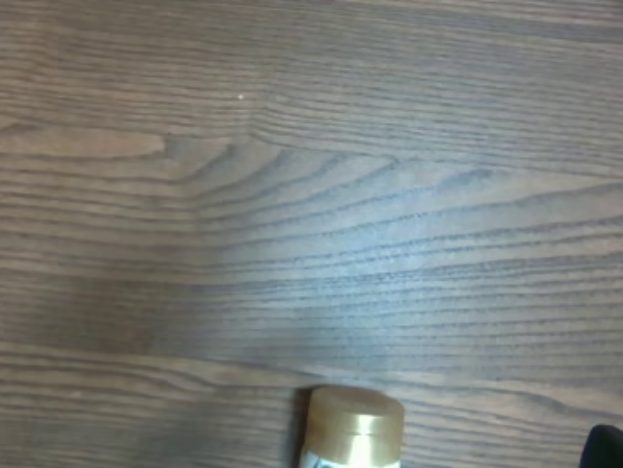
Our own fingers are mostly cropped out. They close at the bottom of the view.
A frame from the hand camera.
- sideways offset of the gold cap from fingertips (metres): 0.036 to the right
